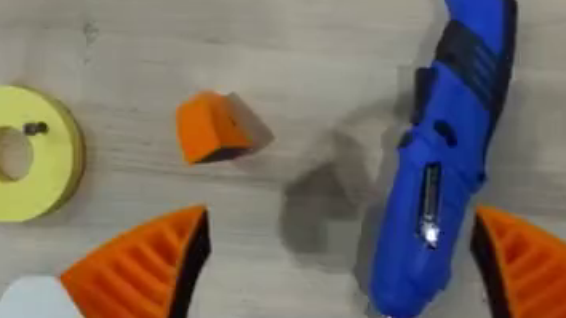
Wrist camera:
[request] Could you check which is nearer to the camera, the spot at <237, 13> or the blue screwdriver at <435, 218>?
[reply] The blue screwdriver at <435, 218>.
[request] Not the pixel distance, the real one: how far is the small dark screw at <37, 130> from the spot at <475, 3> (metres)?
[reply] 0.281 metres.
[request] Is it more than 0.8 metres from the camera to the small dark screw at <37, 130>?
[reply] No.
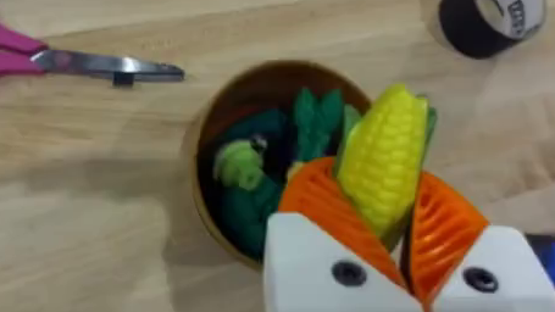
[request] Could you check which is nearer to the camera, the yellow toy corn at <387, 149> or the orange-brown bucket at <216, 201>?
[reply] The yellow toy corn.
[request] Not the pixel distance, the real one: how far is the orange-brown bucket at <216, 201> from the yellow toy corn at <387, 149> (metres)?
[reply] 0.190 metres.
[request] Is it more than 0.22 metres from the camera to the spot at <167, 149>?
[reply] Yes.
